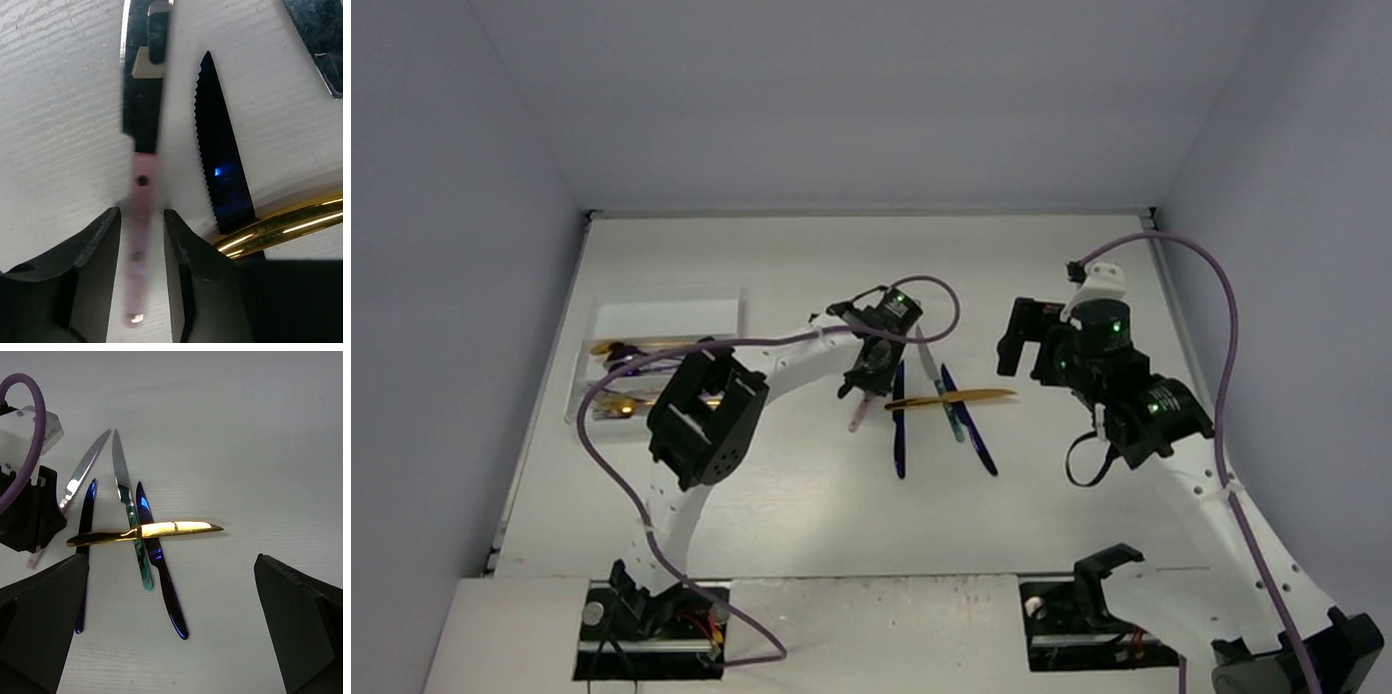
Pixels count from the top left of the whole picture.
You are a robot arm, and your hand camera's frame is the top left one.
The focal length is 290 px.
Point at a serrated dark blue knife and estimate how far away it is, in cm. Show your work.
Pixel: (222, 162)
Opposite edges: (198, 147), (234, 137)
Apparent size = √((234 - 198)² + (147 - 137)²) = 37 px
True size ≈ 1.6 cm
Depth = focal length · true size / apparent size = 290 · 1.6 / 37 = 12.5 cm
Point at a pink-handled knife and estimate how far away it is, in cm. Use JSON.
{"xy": [143, 177], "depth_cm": 13.8}
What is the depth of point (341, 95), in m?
0.116
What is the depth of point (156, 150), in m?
0.131
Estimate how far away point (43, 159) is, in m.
0.136
